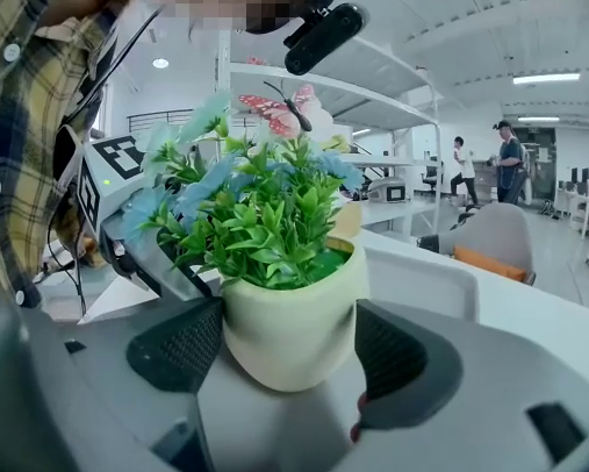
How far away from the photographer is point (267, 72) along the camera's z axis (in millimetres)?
611

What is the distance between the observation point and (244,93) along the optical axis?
0.781m

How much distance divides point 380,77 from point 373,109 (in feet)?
1.856

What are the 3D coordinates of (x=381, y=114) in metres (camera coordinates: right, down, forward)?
(0.767, -1.017, 1.218)

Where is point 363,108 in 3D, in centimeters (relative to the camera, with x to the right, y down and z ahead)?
(54.8, -96.7, 111.0)

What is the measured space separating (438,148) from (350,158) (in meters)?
1.338

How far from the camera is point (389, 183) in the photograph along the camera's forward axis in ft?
5.076

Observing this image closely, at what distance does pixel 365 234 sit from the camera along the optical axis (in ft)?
1.616

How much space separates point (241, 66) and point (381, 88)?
5.721ft

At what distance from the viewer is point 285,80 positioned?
2.233 feet

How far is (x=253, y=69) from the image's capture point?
1.905 feet

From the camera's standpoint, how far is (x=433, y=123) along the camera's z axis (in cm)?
129.3

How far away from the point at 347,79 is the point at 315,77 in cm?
100.6

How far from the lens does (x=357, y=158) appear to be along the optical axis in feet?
3.074
